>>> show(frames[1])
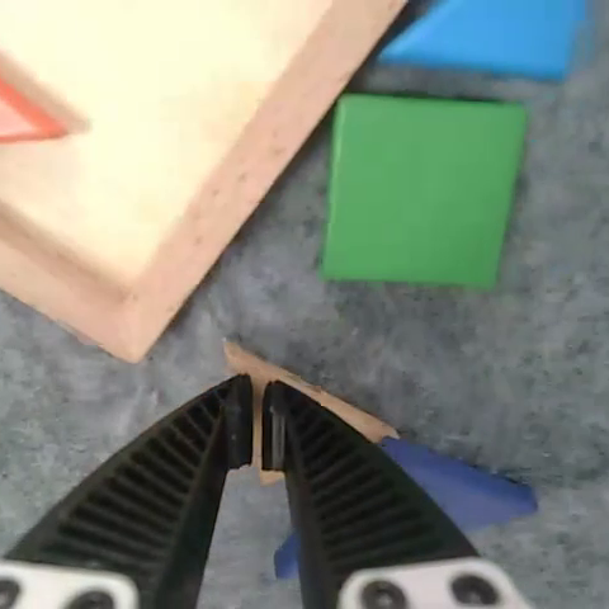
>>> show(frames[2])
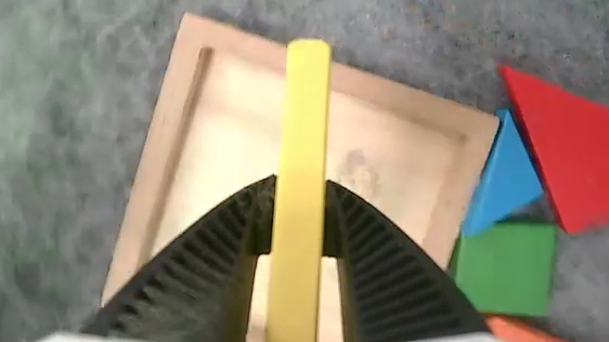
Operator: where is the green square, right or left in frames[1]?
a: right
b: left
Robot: a
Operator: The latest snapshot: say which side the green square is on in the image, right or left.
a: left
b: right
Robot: b
